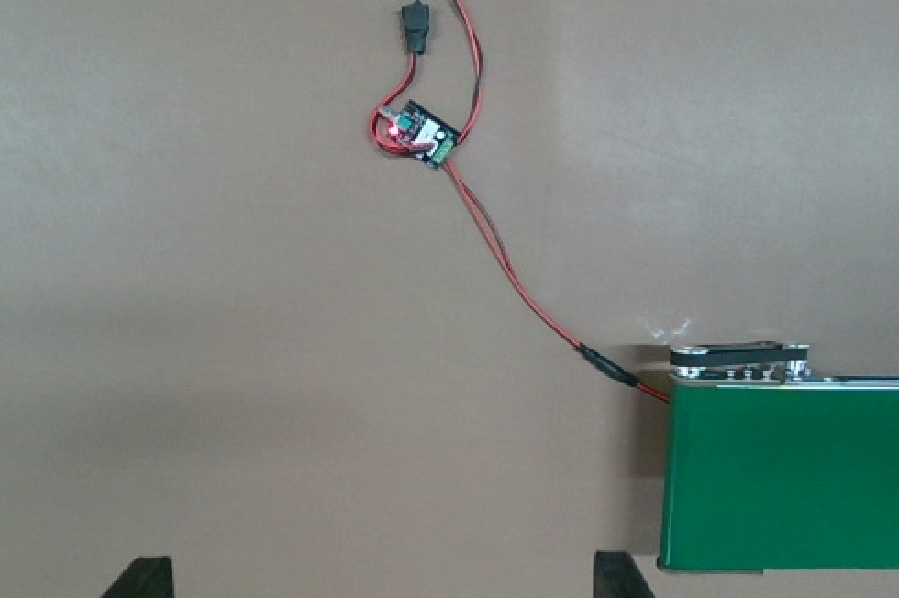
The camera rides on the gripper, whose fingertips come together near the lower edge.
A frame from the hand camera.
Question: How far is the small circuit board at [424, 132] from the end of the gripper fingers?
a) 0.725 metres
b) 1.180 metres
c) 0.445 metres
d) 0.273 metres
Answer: c

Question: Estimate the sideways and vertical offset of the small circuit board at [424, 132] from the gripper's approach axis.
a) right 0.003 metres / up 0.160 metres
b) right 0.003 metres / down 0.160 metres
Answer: a

